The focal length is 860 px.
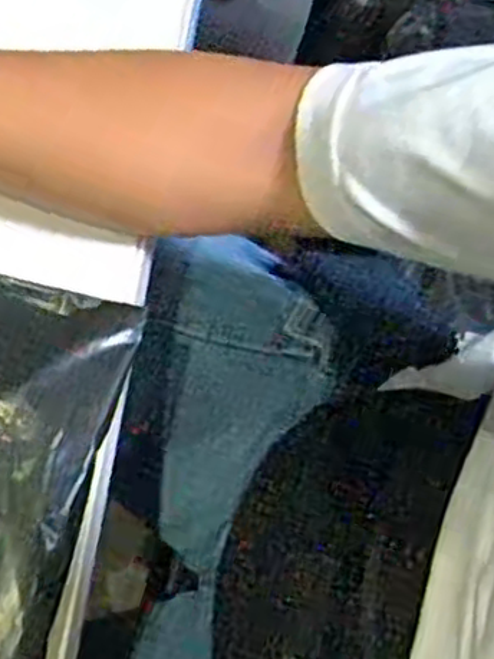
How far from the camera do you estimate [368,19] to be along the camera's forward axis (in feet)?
3.645

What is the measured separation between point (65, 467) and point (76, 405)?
2.8cm

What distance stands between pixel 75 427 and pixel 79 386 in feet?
0.061

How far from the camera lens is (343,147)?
0.368 metres

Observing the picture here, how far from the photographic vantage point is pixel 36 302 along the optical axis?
41.4 cm

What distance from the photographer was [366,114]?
367 mm

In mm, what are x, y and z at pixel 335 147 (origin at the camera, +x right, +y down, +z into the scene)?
(38, -79, 370)

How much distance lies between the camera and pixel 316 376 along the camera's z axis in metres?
0.582

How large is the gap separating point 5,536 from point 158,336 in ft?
0.742

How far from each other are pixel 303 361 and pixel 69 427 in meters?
0.225

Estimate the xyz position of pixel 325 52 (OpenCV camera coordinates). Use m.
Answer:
(0.109, -0.381, 1.159)

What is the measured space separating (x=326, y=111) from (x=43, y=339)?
0.169 m

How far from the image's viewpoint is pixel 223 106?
39.0 centimetres

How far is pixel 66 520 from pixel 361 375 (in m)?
0.253

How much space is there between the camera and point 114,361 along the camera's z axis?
0.406 meters

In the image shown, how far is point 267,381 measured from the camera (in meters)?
0.585

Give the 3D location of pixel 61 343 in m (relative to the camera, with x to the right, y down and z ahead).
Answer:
(-0.089, 0.007, 0.406)

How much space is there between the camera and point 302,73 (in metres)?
0.406
